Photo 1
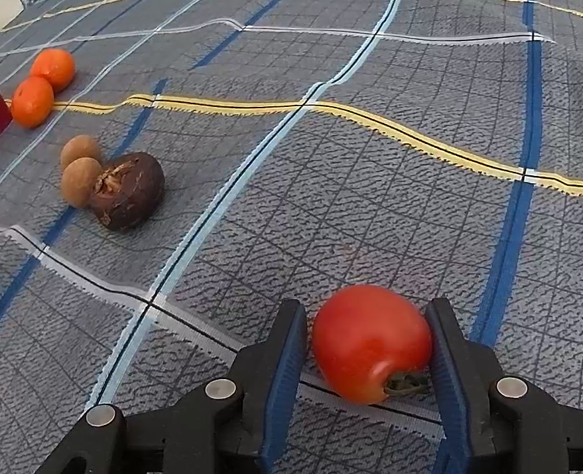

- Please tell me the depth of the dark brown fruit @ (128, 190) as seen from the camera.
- 16.5 centimetres
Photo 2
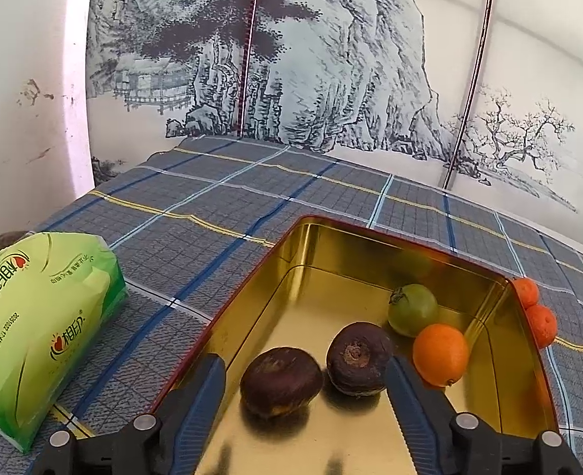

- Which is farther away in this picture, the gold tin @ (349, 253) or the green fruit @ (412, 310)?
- The gold tin
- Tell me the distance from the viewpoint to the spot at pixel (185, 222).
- 30.4 centimetres
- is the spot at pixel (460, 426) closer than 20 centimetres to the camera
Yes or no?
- Yes
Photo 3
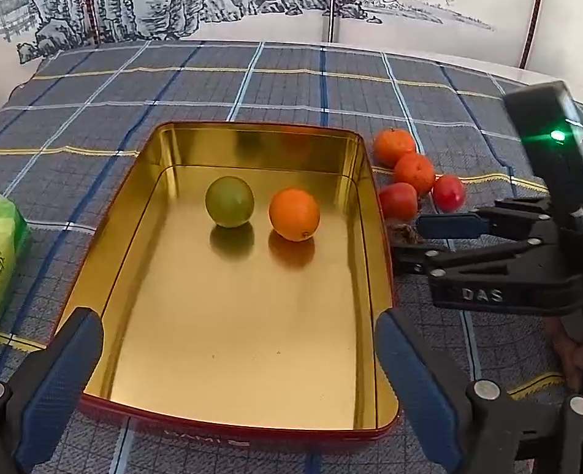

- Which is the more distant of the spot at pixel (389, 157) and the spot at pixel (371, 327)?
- The spot at pixel (389, 157)
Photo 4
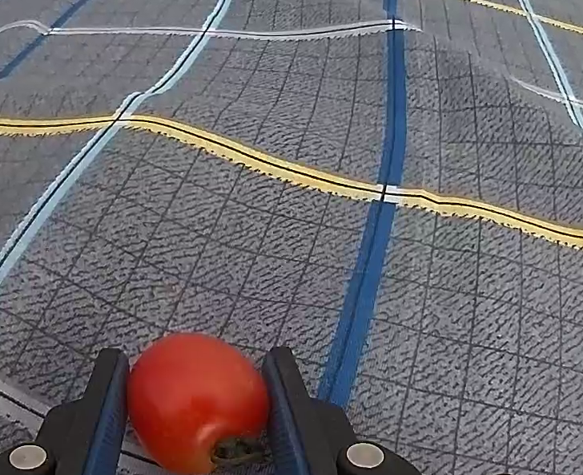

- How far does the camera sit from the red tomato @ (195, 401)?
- 9.6 centimetres
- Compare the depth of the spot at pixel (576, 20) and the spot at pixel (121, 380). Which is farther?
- The spot at pixel (576, 20)
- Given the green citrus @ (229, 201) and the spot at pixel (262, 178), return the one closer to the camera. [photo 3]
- The green citrus @ (229, 201)
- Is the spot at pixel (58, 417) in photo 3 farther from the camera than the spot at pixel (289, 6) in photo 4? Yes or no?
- No
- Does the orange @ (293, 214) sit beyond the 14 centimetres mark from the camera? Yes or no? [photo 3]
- Yes
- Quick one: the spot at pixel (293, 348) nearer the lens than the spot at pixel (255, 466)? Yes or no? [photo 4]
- No
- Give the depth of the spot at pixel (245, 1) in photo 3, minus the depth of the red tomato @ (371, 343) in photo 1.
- 53.2 centimetres
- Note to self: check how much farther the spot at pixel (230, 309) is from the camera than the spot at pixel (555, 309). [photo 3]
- 9.8 centimetres
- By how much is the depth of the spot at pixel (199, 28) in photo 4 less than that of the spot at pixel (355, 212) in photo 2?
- 12.1 centimetres
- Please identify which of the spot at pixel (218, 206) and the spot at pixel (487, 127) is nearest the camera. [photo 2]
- The spot at pixel (218, 206)
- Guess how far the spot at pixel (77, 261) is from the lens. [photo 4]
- 14.0 centimetres
